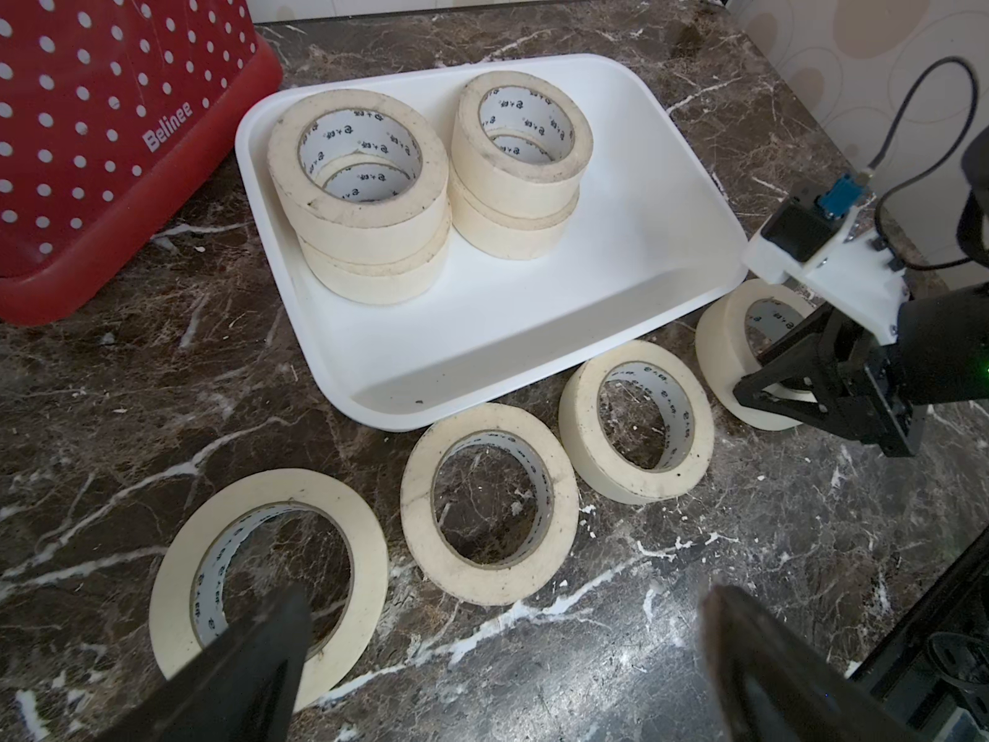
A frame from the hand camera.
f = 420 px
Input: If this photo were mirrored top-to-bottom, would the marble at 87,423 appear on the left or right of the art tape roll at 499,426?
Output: left
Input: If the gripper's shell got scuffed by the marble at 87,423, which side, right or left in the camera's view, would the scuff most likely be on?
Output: left
